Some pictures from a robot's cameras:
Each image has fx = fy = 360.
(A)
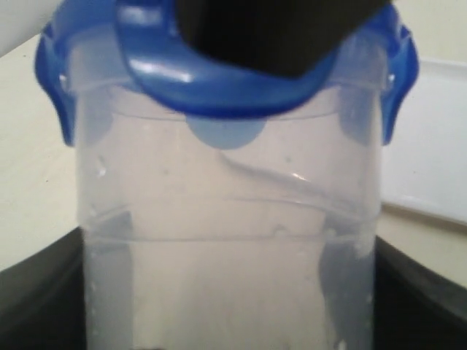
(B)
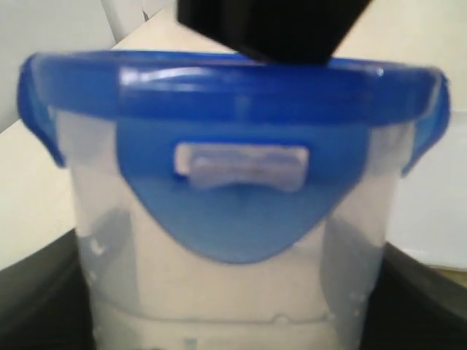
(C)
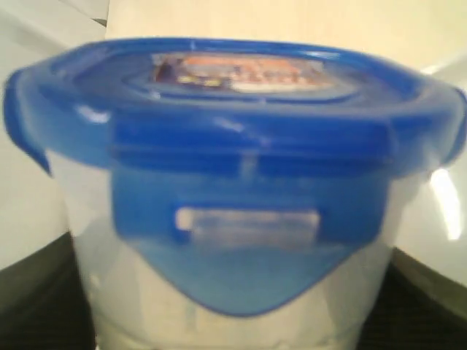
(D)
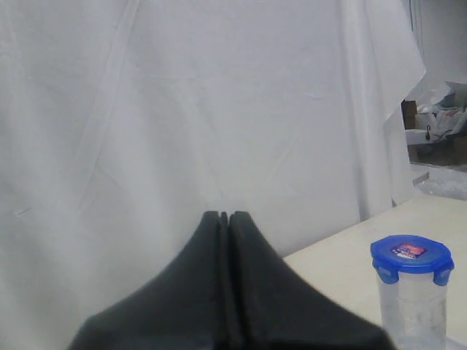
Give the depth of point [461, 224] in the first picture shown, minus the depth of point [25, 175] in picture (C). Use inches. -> -10.6
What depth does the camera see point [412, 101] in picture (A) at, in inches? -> 12.3
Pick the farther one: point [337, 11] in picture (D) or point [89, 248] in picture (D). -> point [337, 11] in picture (D)
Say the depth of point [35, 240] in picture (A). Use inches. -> 8.9
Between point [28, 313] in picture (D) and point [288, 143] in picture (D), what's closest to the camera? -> point [28, 313] in picture (D)
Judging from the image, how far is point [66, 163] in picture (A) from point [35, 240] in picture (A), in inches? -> 2.8
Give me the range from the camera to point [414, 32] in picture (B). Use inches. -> 22.3
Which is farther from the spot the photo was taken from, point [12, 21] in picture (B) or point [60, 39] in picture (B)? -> point [60, 39] in picture (B)
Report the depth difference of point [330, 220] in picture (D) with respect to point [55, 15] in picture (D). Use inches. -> 14.6
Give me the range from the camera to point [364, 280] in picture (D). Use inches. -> 27.5
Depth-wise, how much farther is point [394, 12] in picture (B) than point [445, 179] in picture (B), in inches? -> 14.8
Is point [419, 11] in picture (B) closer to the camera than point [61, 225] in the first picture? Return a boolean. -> false
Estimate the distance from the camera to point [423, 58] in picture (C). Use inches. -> 8.7
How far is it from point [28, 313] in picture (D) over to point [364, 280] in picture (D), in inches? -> 23.3
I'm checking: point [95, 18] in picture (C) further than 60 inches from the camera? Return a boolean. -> false
